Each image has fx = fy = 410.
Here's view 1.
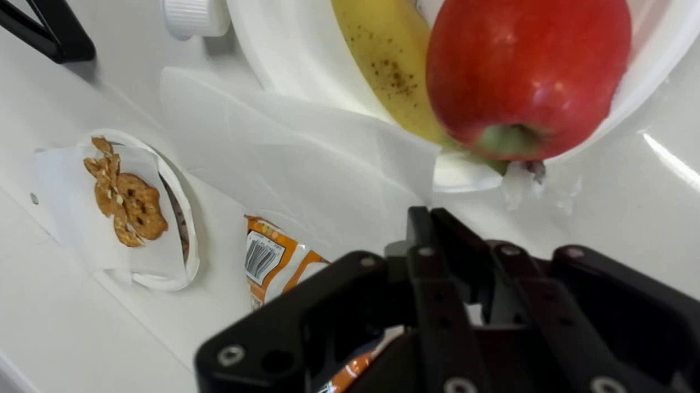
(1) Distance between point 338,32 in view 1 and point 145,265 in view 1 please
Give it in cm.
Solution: 27.9
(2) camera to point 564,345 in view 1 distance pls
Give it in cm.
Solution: 7.9
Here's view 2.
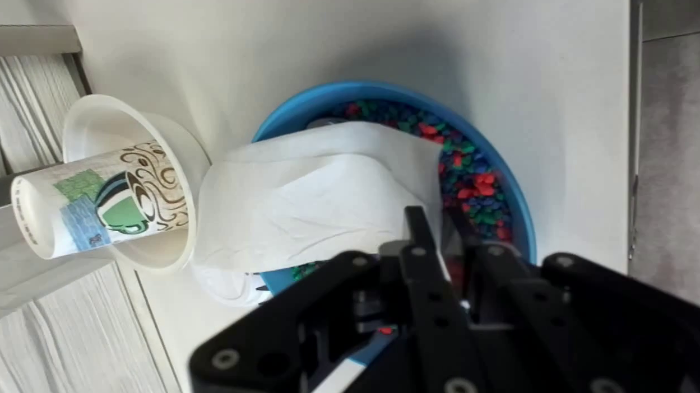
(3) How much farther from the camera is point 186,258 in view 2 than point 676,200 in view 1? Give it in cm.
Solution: 15.8
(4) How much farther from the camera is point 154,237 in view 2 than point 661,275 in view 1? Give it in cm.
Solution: 18.0
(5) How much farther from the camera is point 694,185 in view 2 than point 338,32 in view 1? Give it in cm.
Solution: 70.1
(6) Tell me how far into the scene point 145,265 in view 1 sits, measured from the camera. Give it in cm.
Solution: 37.3
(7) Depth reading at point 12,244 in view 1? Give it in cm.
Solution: 44.0
